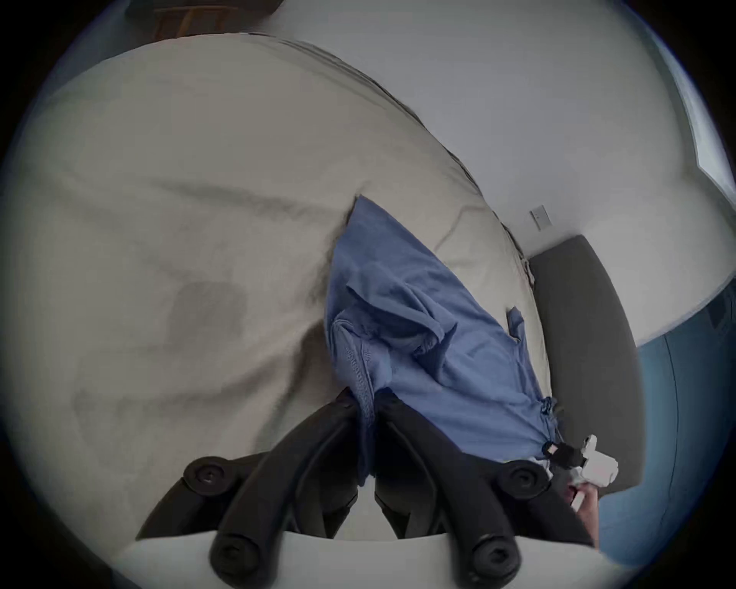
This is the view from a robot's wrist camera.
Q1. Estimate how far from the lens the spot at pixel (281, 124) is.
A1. around 221 millimetres

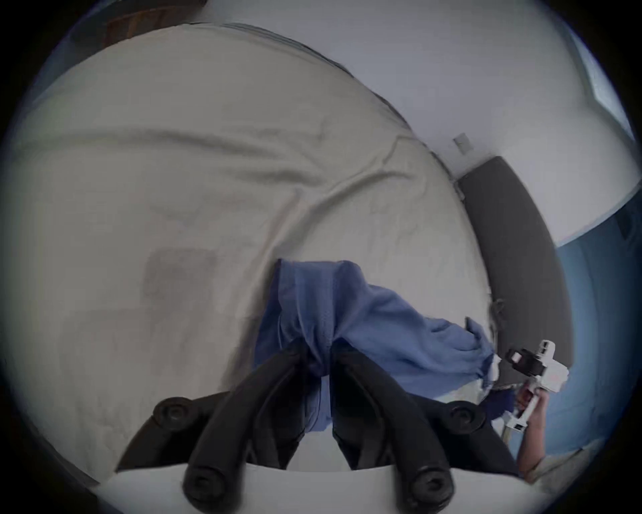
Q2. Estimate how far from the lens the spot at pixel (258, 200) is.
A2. around 140 millimetres

